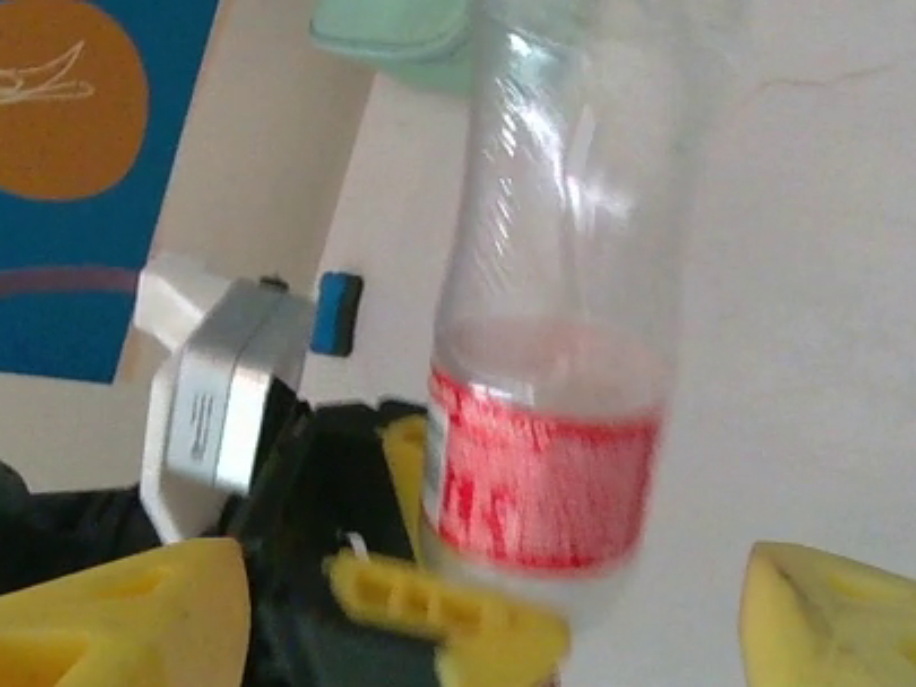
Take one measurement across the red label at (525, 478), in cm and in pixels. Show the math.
True span ≈ 5.7 cm
Edge pixels: (428, 460), (646, 501)
Span in the image = sqrt((646 - 428)^2 + (501 - 460)^2) = 222 px
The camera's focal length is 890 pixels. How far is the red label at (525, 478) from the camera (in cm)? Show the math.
Distance = focal length * true span / span in the image = 890 * 5.7 / 222 = 22.9 cm
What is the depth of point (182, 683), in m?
0.076
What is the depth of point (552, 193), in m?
0.202
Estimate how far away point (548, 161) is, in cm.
20.0
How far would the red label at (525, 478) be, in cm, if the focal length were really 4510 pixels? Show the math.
Distance = focal length * true span / span in the image = 4510 * 5.7 / 222 = 115.8 cm
